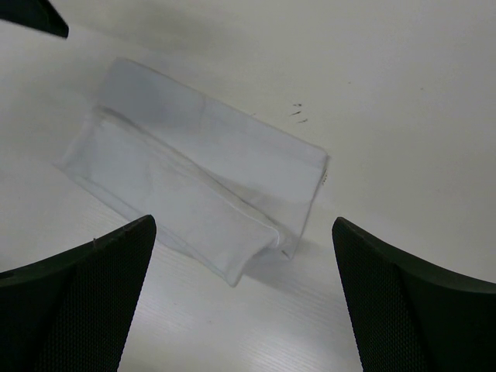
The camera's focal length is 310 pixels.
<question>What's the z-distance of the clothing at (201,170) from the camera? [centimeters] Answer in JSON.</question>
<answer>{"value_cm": 38}</answer>
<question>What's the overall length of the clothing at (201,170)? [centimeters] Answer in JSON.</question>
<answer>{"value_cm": 32}</answer>
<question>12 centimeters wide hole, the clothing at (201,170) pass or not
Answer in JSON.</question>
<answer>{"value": false}</answer>
